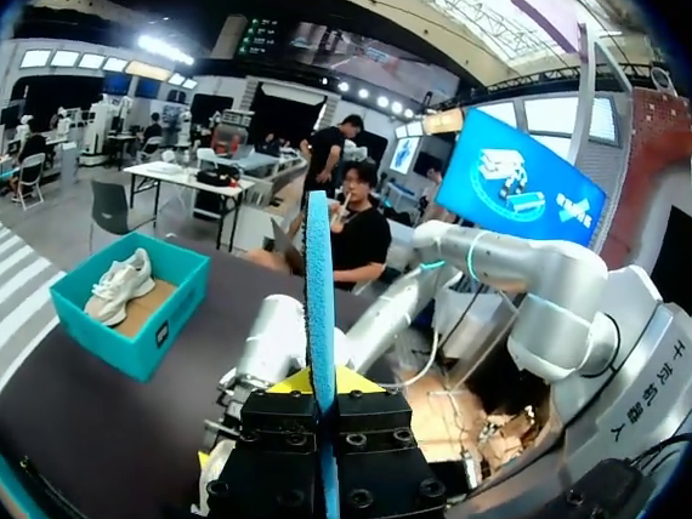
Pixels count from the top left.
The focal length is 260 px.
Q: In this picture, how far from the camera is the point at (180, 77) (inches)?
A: Around 162 in.
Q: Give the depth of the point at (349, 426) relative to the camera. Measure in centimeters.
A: 7 cm from the camera.
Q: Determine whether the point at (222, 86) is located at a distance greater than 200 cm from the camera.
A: Yes.
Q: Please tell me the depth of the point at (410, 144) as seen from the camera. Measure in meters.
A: Maybe 5.64 m.
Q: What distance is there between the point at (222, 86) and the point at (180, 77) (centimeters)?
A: That's roughly 123 cm.
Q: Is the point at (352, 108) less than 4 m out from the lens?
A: No.
